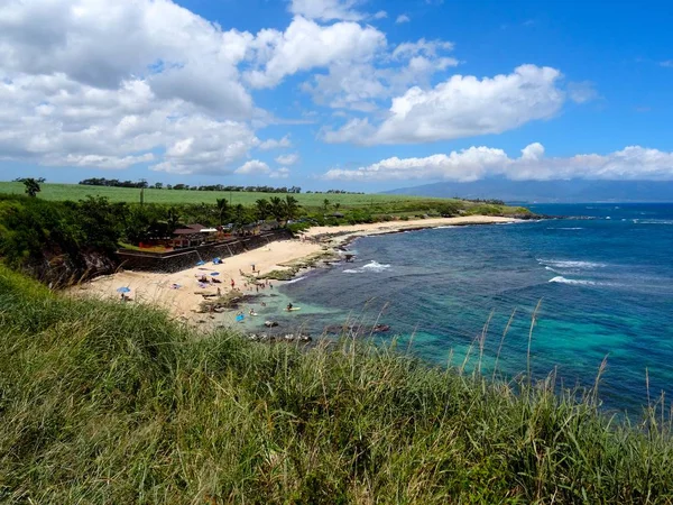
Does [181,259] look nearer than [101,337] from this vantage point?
No

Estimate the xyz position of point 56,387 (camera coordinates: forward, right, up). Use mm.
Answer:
(6016, -3936, -1901)

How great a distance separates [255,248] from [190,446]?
170ft

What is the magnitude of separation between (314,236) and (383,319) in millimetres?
47653

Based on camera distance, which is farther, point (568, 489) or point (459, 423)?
point (459, 423)

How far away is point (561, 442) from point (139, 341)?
7.46 metres

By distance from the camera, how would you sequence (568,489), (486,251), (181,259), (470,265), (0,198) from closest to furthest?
(568,489) → (0,198) → (181,259) → (470,265) → (486,251)

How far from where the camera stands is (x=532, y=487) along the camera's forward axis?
5.22 meters

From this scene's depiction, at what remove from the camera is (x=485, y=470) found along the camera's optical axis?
522 cm

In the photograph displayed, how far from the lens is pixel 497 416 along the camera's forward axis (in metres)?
6.17

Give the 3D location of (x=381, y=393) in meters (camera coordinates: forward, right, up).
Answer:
(6.93, 0.74, -2.28)

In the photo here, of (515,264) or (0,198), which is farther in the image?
(515,264)

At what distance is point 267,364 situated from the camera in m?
7.82

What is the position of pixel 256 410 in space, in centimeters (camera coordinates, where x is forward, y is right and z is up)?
(580, -109, -214)

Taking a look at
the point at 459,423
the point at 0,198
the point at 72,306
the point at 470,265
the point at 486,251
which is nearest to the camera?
the point at 459,423

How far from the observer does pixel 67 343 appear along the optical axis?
24.3 feet

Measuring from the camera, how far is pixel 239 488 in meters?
4.67

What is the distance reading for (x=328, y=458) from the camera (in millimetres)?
5059

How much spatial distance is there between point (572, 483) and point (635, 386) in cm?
1733

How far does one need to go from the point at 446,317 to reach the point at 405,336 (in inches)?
214

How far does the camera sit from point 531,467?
17.6 ft

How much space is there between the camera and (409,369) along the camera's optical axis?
838cm

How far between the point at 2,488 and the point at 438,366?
21.9 ft
